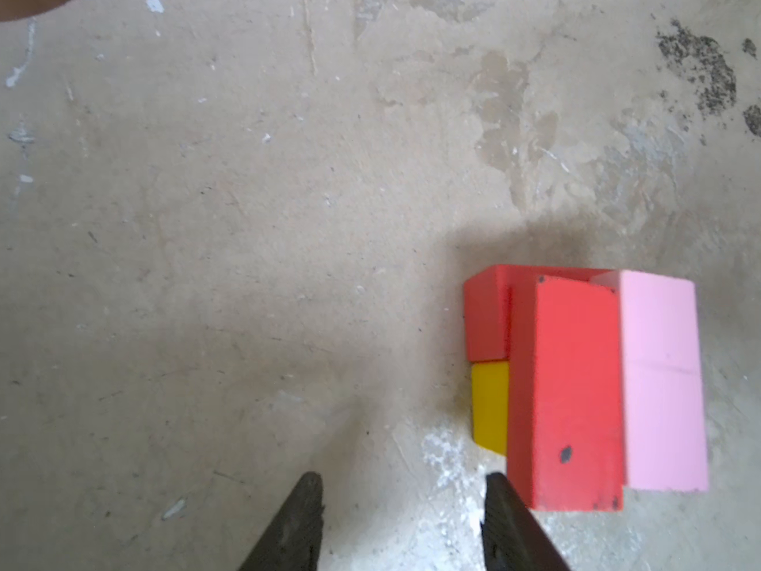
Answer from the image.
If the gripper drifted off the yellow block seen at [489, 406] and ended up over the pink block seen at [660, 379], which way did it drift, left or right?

Right.

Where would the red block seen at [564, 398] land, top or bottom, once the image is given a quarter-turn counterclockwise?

Top.

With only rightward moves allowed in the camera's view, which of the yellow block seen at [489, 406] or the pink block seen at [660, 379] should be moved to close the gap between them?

The yellow block.

